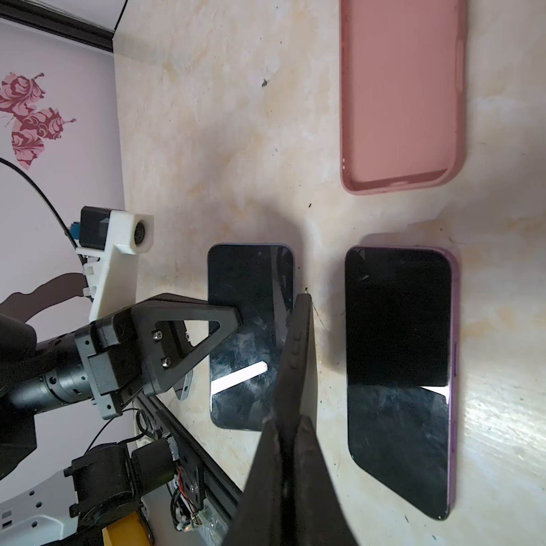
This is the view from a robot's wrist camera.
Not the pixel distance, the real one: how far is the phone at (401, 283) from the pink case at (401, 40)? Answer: I'd say 12.9 cm.
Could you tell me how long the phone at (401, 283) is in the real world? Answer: That's around 14.4 cm.
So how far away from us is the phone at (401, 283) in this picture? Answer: 17.7 cm, roughly.
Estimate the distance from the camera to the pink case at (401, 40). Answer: Somewhere near 17.3 cm.
